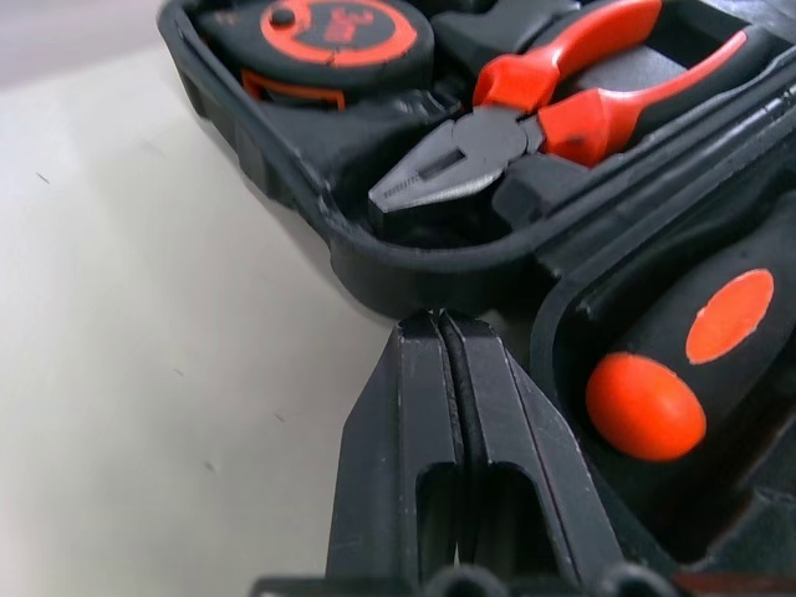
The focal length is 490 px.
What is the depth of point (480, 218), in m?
0.11
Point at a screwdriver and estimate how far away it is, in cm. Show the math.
Position in the image: (664, 391)
Opposite edges: (670, 288), (764, 374)
Apparent span = √((764 − 670)² + (374 − 288)²) = 127 px
Physical span ≈ 2.4 cm
Depth = focal length × physical span ÷ apparent span = 490 × 2.4 ÷ 127 = 9.3 cm
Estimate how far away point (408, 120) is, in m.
0.12
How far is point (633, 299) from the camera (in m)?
0.10
